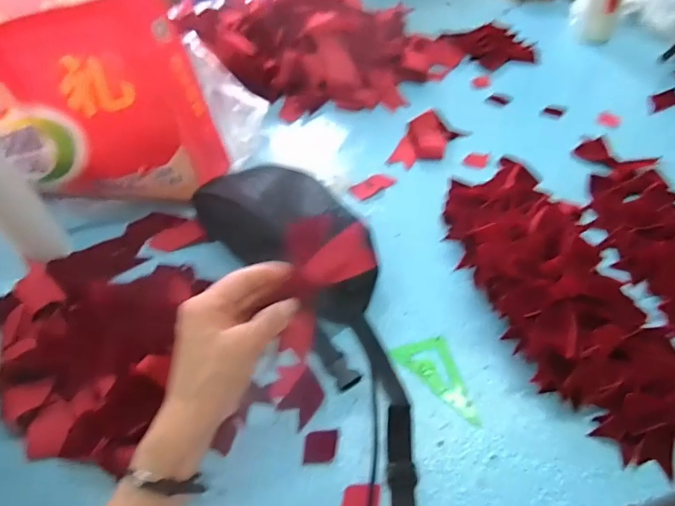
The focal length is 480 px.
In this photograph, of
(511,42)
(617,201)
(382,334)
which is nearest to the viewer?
(382,334)

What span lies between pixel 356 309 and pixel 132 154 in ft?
1.126

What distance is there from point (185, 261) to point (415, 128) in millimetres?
404

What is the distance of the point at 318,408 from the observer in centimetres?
48.9

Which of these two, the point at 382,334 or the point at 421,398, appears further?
the point at 382,334

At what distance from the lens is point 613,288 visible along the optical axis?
493 mm

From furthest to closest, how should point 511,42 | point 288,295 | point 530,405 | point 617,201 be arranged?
1. point 511,42
2. point 617,201
3. point 530,405
4. point 288,295

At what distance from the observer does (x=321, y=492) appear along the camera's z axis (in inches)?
17.11

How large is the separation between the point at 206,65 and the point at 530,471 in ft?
2.476

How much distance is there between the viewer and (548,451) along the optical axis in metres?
0.439

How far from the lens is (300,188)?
639 millimetres

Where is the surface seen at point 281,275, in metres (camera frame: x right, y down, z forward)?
(-0.044, 0.020, 0.399)

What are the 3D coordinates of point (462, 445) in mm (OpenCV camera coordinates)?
(124, 191, 449)

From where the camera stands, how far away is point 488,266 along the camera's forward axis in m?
0.520

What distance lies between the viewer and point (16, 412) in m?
0.491

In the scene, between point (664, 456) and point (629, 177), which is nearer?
point (664, 456)

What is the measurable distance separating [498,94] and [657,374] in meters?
0.585

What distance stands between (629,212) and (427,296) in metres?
0.318

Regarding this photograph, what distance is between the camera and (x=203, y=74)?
828 mm

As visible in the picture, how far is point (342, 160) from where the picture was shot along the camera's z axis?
2.690 ft

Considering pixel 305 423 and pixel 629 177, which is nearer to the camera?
pixel 305 423

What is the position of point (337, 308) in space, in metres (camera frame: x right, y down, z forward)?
(0.002, 0.069, 0.570)

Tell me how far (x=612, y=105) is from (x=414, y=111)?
34.8cm
